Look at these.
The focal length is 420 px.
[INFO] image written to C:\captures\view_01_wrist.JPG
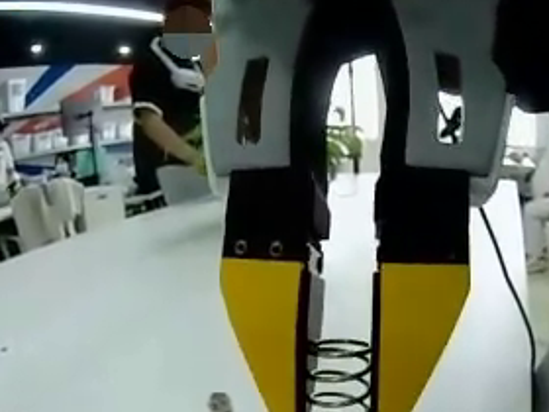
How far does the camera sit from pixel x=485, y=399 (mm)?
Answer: 276
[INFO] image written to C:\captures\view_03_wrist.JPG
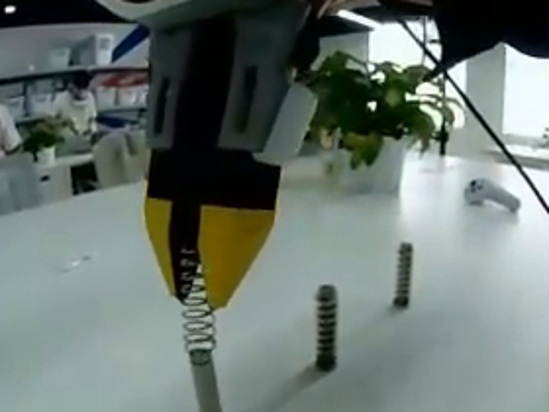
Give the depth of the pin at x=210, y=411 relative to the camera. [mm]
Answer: 191
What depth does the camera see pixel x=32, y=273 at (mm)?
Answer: 496
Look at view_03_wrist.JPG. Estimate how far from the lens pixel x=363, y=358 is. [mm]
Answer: 274
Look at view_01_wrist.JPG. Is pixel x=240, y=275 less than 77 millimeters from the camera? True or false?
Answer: false
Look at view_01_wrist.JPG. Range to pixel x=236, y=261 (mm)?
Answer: 99
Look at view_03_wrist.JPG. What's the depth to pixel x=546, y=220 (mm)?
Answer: 679
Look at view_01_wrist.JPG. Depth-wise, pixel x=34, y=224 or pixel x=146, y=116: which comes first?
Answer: pixel x=146, y=116
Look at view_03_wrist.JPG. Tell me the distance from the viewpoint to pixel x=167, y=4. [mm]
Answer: 151
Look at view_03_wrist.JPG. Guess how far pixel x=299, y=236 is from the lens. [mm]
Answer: 588
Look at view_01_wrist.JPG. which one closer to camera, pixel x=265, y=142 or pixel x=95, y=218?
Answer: pixel x=265, y=142
